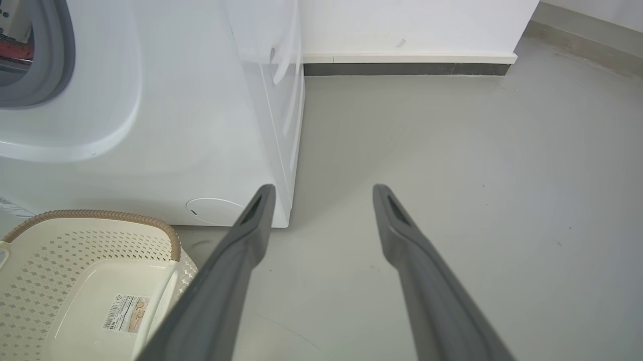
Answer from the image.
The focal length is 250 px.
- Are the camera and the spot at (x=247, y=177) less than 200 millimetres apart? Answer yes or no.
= No.
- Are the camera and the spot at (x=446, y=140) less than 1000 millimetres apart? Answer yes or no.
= Yes.
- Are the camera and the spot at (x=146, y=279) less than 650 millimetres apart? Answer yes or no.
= Yes.
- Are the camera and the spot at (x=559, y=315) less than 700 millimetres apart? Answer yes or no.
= Yes.
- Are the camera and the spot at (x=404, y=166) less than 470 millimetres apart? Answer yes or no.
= No.
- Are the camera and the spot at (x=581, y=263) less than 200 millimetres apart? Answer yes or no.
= No.
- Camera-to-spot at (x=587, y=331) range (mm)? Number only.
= 386
